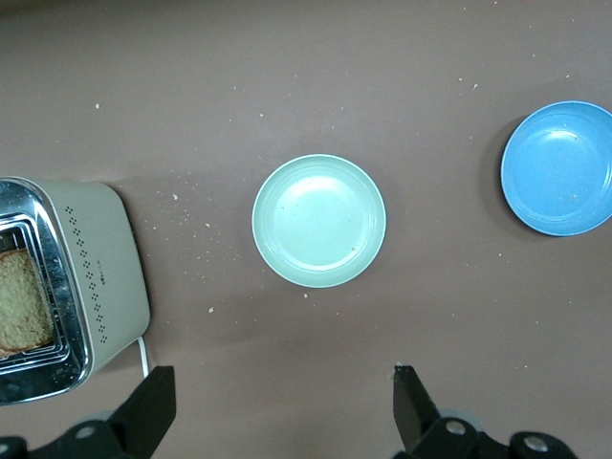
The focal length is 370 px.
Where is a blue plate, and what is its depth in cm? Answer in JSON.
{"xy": [557, 155], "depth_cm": 55.8}
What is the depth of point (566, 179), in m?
0.561
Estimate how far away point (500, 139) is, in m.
0.564
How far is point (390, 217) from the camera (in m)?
0.576
